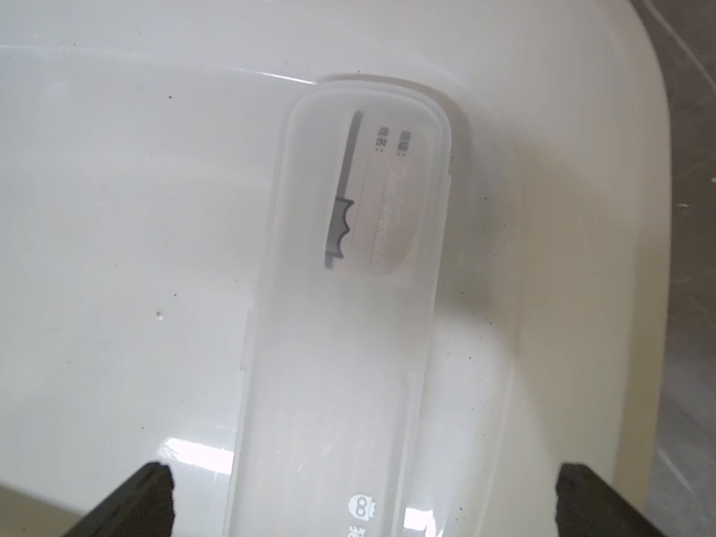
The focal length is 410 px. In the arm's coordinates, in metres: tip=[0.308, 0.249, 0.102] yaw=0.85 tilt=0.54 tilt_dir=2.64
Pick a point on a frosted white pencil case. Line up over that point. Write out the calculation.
Frosted white pencil case: pixel (343, 326)
Spot straight below the gripper: (374, 394)
Gap right in the picture ≈ -0.013 m
Gap up in the picture ≈ 0.026 m
Picture right, in the arm's axes = (cos(yaw), sin(yaw)) = (cos(0.85), sin(0.85)) = (0.660, 0.751)
Picture up, in the arm's axes = (-sin(yaw), cos(yaw)) = (-0.751, 0.660)
Move = gap right × picture right + gap up × picture up = -0.013 × (0.660, 0.751) + 0.026 × (-0.751, 0.660) = (-0.028, 0.007) m
Target = tip + move = (0.308, 0.249) + (-0.028, 0.007) = (0.280, 0.256) m
Distance to move = √((-0.028)² + 0.007²) = 0.029 m
Lined up already (within 0.02 m)? 0.029 ≥ 0.02, so no
